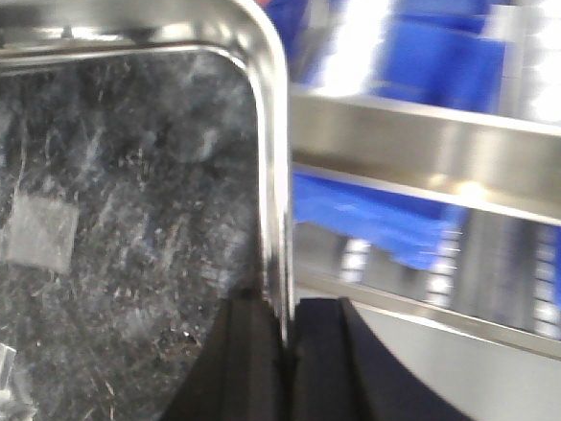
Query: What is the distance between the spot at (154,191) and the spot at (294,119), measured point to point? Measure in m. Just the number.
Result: 0.158
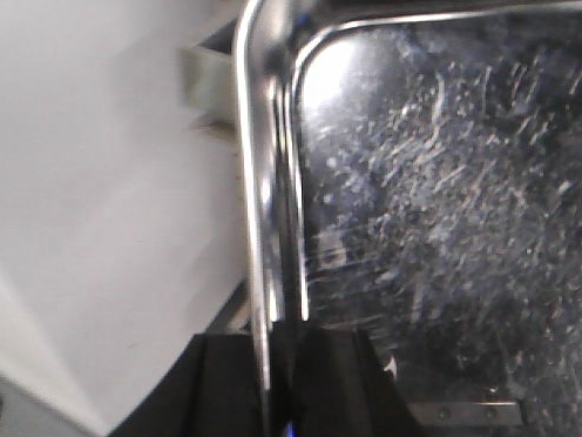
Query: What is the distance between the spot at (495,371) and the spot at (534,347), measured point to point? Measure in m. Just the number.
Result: 0.013
